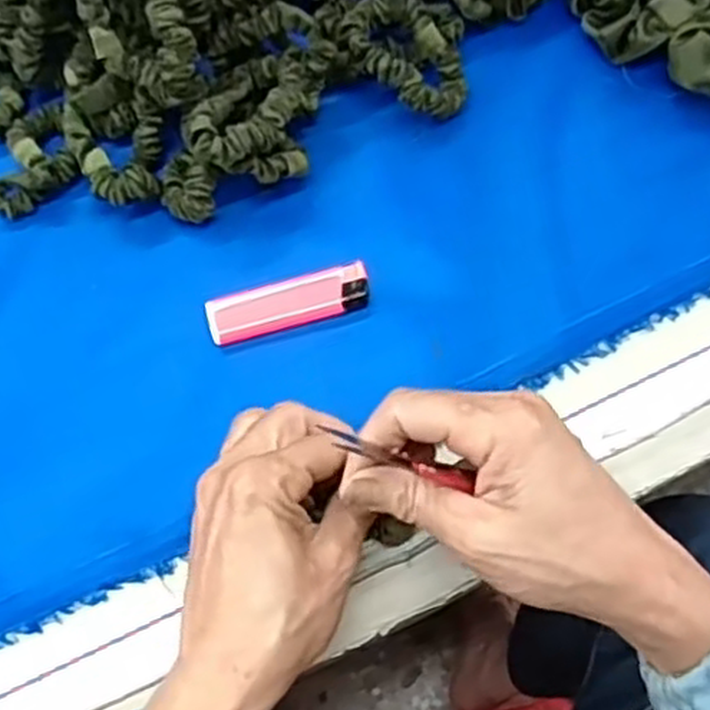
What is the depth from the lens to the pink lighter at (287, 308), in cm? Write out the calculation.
Opposite edges: (208, 326), (368, 283)
Physical size parallel to the image plane ≈ 8.2 cm
Size in pixels = √((368 - 208)² + (326 - 283)²) = 166 px
Focal length ≈ 860 px
Depth = focal length × physical size / size in pixels = 860 × 8.2 / 166 = 42.5 cm
